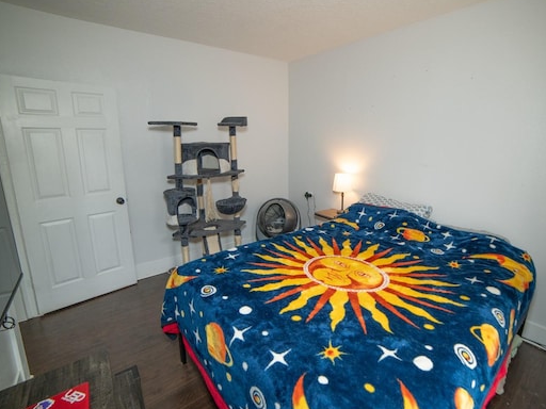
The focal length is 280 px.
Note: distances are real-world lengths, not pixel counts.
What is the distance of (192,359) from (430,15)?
10.6 ft

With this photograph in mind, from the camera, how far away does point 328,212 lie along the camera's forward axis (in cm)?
329

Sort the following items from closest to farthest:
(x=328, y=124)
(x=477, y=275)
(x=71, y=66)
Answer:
(x=477, y=275) → (x=71, y=66) → (x=328, y=124)

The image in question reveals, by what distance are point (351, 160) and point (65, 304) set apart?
315cm

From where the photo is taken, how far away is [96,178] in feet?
9.08

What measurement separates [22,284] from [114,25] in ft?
7.90

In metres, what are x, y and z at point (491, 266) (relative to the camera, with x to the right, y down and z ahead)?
(1.39, 0.40, 1.66)

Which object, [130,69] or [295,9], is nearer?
[295,9]

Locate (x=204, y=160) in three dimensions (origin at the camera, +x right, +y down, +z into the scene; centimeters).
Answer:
(-76, -51, 324)

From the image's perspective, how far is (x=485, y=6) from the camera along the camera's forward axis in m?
1.93

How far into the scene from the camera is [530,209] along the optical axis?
188cm

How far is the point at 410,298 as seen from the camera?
140 centimetres

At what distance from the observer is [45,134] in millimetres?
2501

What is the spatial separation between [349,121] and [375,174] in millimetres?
694

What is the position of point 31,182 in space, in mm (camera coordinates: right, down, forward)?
(-1967, -186, 2505)

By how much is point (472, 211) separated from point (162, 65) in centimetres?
331

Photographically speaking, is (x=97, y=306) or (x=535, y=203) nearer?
(x=535, y=203)

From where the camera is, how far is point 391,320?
1.24 meters

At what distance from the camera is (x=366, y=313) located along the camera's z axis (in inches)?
51.1

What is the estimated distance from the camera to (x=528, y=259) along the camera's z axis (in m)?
1.79

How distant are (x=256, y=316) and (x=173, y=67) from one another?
110 inches

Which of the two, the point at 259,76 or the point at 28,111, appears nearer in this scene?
the point at 28,111

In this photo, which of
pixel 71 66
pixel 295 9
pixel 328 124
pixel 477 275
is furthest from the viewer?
pixel 328 124
